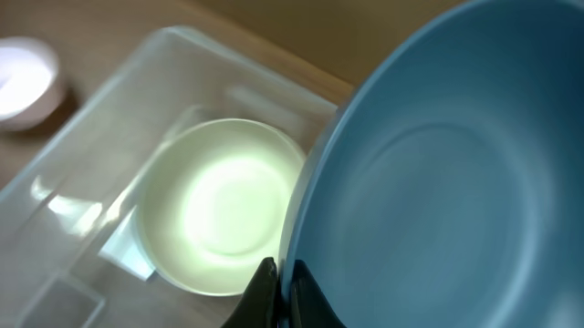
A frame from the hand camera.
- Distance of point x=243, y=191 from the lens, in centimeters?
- Roughly 38.5 centimeters
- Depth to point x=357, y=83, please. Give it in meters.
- Roughly 0.481 meters
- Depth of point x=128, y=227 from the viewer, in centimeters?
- Roughly 37.5 centimeters
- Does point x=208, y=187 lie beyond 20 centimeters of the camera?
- Yes
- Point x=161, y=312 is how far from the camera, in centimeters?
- Roughly 34.6 centimeters
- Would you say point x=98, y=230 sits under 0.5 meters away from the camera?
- Yes
